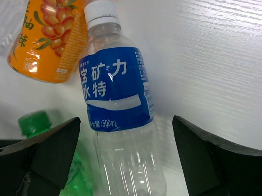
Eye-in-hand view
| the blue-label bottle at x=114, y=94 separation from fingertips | 1.3 in |
